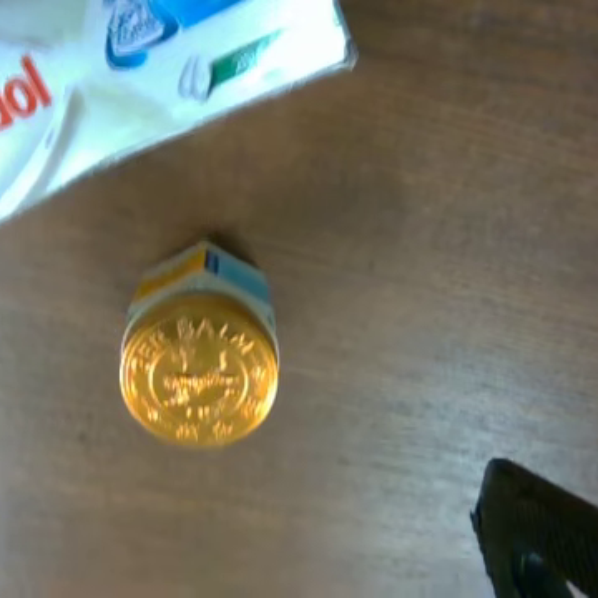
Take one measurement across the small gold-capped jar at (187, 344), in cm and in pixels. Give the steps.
Physical span ≈ 3.7 cm
Edge pixels: (123, 344), (276, 344)
Apparent span = 276 - 123 = 153 px
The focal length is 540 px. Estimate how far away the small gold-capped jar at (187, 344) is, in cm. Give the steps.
Depth = focal length · physical span / apparent span = 540 · 3.7 / 153 = 13.1 cm
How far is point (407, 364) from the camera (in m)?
0.186
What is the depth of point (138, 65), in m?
0.120
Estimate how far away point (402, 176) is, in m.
0.163
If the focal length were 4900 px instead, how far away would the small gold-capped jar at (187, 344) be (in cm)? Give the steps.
Depth = focal length · physical span / apparent span = 4900 · 3.7 / 153 = 118.5 cm
